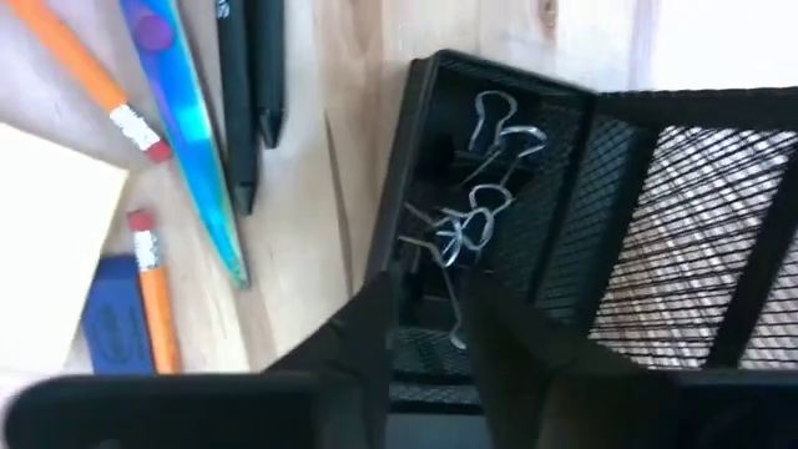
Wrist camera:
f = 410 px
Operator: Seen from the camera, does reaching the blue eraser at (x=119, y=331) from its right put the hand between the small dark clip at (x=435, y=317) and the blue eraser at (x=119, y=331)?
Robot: yes
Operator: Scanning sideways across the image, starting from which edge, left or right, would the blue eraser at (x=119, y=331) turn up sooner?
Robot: left
